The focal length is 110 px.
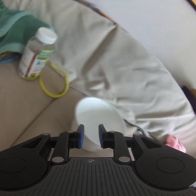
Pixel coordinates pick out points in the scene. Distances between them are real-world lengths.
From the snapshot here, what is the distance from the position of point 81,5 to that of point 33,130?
472 mm

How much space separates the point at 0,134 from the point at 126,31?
514mm

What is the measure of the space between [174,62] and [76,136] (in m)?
0.719

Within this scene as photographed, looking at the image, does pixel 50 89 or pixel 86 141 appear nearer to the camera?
pixel 86 141

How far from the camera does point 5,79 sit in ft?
0.797

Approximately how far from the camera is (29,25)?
0.284 metres

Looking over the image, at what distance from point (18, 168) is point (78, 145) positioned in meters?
0.062

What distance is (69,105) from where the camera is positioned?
35.8cm

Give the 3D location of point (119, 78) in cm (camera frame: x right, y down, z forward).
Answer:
(8.7, -7.8, 43.8)

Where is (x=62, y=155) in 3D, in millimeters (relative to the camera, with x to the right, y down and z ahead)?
(-23, 37, 64)

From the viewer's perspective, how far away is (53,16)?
355mm

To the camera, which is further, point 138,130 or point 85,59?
point 138,130

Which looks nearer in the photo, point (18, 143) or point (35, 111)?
point (18, 143)

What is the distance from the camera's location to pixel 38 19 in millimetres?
322

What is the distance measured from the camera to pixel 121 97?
47.6 centimetres

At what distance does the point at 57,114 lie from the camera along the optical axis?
0.307m

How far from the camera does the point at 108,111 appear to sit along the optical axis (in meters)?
0.327
